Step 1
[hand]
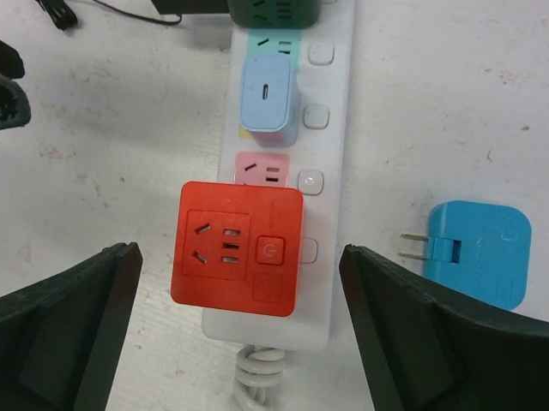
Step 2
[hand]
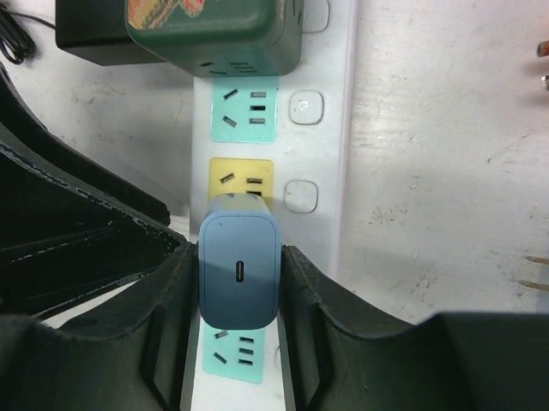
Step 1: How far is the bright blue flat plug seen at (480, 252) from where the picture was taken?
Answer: 9.3 inches from the camera.
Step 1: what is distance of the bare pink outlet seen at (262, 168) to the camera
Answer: 9.3 inches.
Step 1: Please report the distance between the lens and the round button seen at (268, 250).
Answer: I'd estimate 6.7 inches.
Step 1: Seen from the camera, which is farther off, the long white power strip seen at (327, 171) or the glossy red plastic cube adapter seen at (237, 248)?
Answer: That would be the long white power strip.
